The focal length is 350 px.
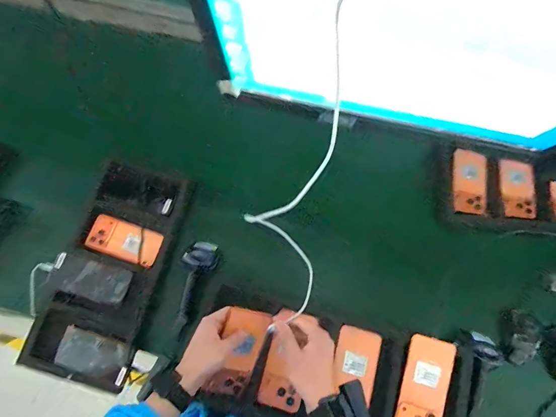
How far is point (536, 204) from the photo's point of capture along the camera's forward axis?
79.9 centimetres

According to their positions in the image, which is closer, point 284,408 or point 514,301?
point 284,408

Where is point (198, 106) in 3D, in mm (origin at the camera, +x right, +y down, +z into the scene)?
(-178, -229, 774)

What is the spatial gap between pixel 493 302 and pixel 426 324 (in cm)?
24.8

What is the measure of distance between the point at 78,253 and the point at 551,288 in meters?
1.039

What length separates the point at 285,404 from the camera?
1.981 ft

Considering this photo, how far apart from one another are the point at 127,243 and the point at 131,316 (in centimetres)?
16.4

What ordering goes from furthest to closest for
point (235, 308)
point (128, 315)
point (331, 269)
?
point (128, 315) > point (331, 269) > point (235, 308)

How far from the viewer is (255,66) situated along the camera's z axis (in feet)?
1.111

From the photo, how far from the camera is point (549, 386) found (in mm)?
706

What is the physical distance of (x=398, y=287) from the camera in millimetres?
650

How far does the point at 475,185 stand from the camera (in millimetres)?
833

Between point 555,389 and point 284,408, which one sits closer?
point 284,408

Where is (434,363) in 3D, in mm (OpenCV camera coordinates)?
(273, 269, 603)

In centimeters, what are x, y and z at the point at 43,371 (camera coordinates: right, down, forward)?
(-46.6, 32.4, 68.7)

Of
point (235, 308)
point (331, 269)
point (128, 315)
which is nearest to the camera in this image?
point (235, 308)

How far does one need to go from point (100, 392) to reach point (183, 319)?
7.95 inches

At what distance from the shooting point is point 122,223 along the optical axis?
2.599 feet

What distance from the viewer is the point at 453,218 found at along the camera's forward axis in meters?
0.827

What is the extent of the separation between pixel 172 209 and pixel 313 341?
0.452m

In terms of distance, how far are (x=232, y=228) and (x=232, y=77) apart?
42.8cm

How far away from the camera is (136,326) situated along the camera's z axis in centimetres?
73.2
